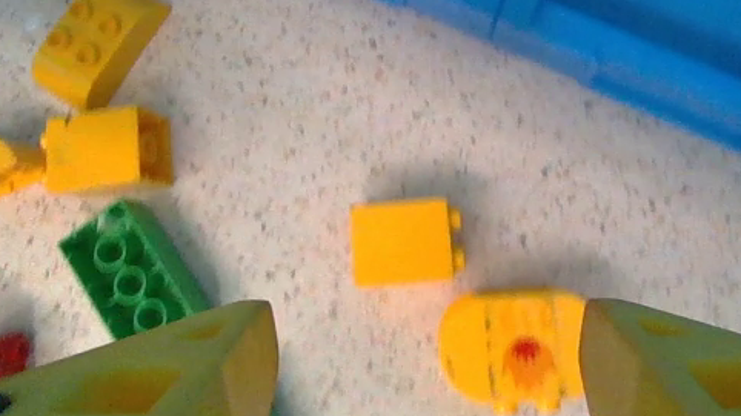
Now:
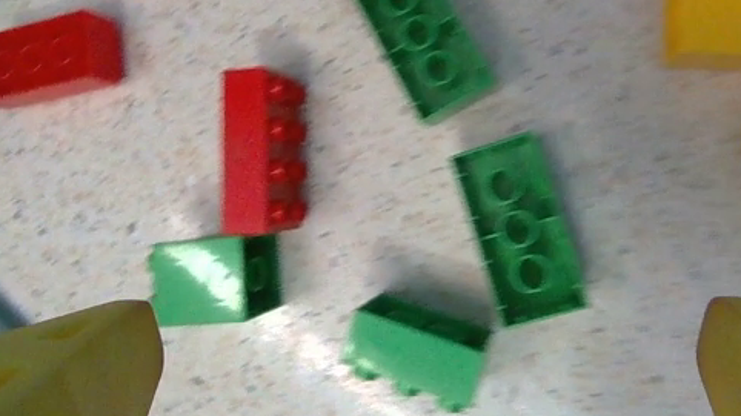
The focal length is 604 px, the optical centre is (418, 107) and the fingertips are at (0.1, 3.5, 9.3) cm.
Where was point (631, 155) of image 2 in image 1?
[342, 367]
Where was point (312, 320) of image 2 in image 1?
out of view
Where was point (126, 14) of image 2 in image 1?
out of view
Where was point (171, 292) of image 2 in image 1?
out of view
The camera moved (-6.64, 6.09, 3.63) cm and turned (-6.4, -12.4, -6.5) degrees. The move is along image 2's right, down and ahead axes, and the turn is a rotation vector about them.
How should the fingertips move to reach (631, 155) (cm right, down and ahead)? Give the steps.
Match in image 1: (342, 367)
Lens distortion: small
Without the rotation = (342, 367) rotated by (6.4, 12.4, 6.5) degrees = (450, 286)
Disparity in x = 450 − 631 = -181 px
Pixels from centre = 450 − 418 = 32 px
Depth = (focal length × move right − pixels from centre × move ahead) / disparity = (604 × (-6.64) − 32 × 3.63) / (-181) = (-4010.56 − 116.16) / (-181) = -4126.72 / (-181) = 22.8 cm
Right of the camera = (x − centre x) × depth / focal length = (631 − 418) × 22.8 / 604 = 8.0 cm
Down from the camera = (y − centre y) × depth / focal length = (155 − 107) × 22.8 / 604 = 1.8 cm
From the fingertips = (right, down, depth) − fingertips = (8.0, 1.8, 22.8) − (0.1, 3.5, 9.3) = (7.9, -1.7, 13.5) cm
Between the fingers? no
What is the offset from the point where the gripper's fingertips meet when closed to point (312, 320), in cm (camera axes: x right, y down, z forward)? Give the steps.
Match in image 1: out of view, so can't triangulate
Estimated depth ≈ 24.6 cm
Right of the camera = (x − centre x) × depth / focal length = (312 − 418) × 24.6 / 604 = -4.3 cm
Down from the camera = (y − centre y) × depth / focal length = (320 − 107) × 24.6 / 604 = 8.7 cm
From the fingertips = (right, down, depth) − fingertips = (-4.3, 8.7, 24.6) − (0.1, 3.5, 9.3) = (-4.4, 5.2, 15.3) cm
Between the fingers? no
